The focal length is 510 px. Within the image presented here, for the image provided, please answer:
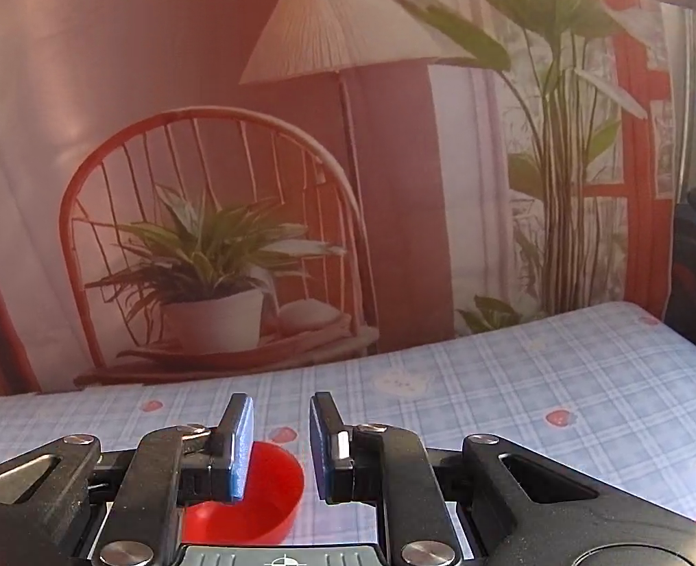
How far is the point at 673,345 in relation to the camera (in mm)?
520

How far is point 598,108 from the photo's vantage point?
63.3 cm

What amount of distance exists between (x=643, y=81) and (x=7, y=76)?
2.929 ft

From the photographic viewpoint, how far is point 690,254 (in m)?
0.787

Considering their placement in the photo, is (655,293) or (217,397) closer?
(217,397)

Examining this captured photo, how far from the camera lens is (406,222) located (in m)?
0.681

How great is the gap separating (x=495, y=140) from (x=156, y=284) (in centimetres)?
50.2

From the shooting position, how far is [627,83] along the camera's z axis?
2.040 feet

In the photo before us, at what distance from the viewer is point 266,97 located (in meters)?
0.590

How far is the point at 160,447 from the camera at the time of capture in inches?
3.30

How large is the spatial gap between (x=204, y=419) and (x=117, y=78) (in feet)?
1.411

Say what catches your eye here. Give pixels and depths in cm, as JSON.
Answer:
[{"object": "red bowl", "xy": [265, 498], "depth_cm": 40.9}]

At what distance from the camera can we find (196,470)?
0.085 metres

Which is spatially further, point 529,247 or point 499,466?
point 529,247

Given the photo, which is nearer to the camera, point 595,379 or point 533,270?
point 595,379

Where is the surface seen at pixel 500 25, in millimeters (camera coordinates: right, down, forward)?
(204, -327, 581)

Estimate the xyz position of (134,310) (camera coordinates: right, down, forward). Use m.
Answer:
(-0.304, 0.040, 0.687)

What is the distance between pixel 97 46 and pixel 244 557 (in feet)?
2.144
